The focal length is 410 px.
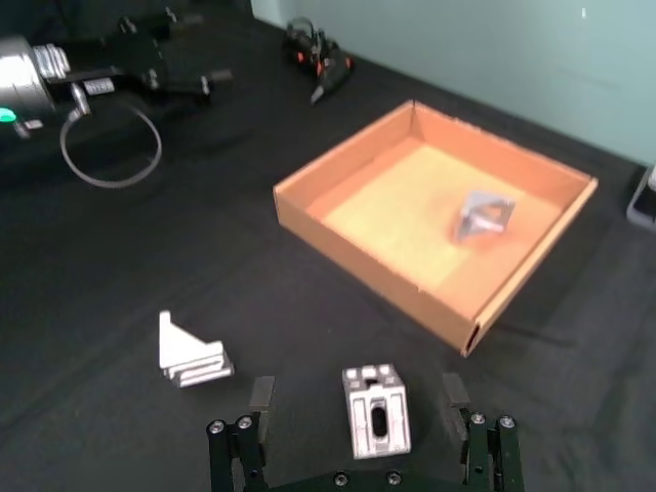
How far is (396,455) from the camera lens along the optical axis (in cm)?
24.3

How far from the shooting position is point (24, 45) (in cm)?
30.6

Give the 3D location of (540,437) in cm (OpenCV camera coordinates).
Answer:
(13.3, 11.8, 24.8)

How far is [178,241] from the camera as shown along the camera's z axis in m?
0.361

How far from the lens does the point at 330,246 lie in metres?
0.331

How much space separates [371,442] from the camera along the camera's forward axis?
238 millimetres

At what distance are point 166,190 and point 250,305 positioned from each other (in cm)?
17.3

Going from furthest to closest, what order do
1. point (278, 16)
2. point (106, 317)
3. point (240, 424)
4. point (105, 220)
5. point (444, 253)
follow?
1. point (278, 16)
2. point (105, 220)
3. point (444, 253)
4. point (106, 317)
5. point (240, 424)

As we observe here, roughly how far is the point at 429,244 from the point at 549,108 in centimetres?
54.7

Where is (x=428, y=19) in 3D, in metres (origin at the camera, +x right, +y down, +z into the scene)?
(0.202, -0.452, 0.796)

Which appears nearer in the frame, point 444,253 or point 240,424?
point 240,424

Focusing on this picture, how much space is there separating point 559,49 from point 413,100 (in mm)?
338

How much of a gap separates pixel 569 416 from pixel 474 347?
7.0cm

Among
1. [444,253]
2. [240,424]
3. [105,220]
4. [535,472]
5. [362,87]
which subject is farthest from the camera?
[362,87]

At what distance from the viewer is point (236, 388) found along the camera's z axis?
27.1 centimetres

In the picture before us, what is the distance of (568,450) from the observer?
24.3cm

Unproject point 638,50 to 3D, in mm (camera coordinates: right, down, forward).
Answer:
(459, -290, 592)

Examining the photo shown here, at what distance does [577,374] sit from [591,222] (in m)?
0.165

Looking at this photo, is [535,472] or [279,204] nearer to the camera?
[535,472]

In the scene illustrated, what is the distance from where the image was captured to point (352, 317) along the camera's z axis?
307mm

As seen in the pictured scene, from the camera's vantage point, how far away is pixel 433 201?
391mm

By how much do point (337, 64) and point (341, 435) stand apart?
464 mm

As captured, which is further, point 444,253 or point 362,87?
point 362,87
